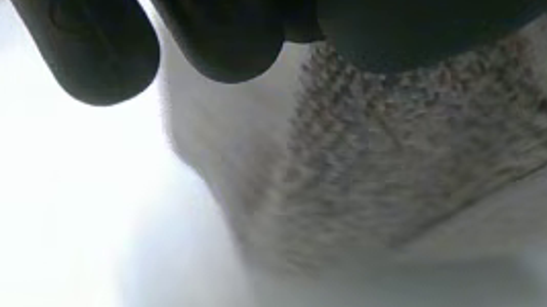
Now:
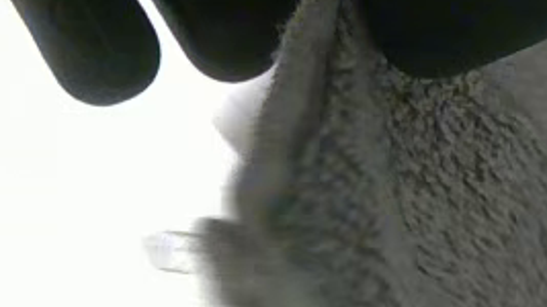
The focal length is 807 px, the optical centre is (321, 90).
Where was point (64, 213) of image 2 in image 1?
out of view
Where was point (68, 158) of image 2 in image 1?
out of view
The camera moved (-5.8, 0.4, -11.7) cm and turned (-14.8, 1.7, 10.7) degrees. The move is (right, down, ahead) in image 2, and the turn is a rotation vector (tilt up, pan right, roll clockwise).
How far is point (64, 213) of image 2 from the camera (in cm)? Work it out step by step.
In image 1: out of view, so can't triangulate
Estimated depth ≈ 43.3 cm
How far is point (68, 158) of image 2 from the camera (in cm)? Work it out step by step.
In image 1: out of view, so can't triangulate
Estimated depth ≈ 45.7 cm
